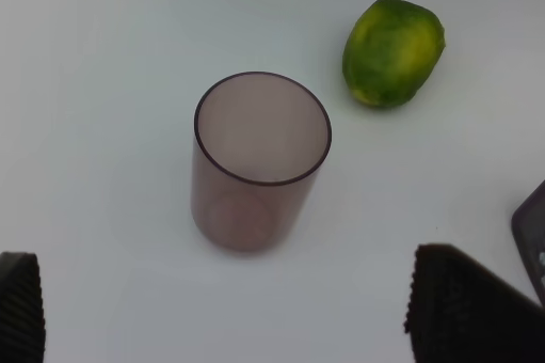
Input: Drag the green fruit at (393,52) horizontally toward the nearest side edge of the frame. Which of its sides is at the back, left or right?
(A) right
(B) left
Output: (B) left
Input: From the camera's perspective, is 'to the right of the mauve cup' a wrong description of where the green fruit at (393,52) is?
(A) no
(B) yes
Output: (A) no
